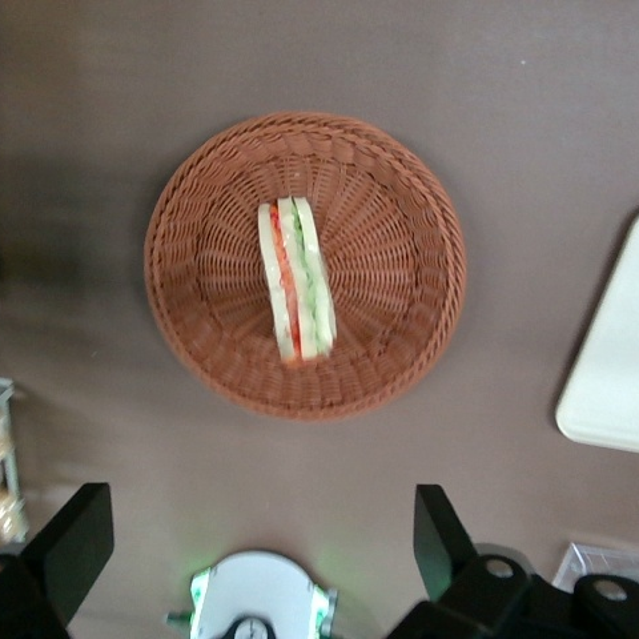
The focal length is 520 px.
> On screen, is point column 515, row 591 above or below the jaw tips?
Below.
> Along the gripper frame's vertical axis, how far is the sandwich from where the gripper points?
Up 0.045m.
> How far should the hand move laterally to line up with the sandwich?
Right 0.007m.
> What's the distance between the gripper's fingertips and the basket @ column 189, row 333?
0.375m.
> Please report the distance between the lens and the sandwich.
0.437m.
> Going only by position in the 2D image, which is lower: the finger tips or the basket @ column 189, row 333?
The finger tips.
